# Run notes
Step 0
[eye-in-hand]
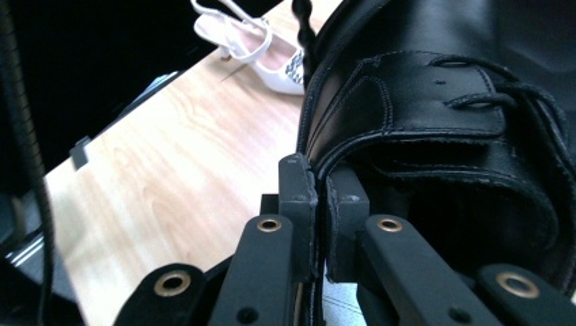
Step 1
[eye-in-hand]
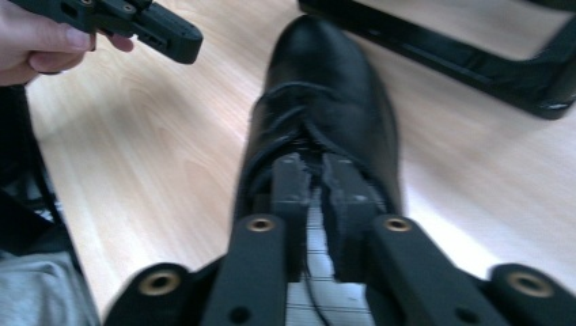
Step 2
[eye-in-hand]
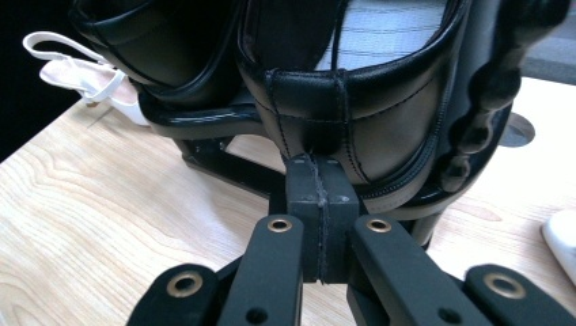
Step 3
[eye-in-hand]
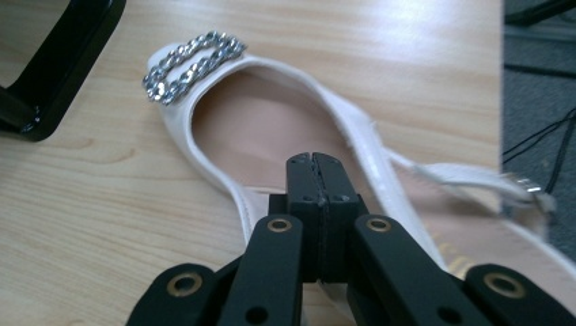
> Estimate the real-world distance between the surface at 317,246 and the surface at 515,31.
My estimate is 1353 mm.
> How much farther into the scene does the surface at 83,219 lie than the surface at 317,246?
I'd say 91 mm.
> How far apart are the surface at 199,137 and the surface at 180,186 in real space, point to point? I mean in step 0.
Roughly 76 mm.
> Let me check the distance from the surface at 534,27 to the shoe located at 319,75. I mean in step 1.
198 mm or so.
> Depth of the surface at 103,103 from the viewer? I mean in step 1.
Its depth is about 355 mm.
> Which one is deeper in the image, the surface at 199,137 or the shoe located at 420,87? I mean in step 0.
The surface at 199,137.
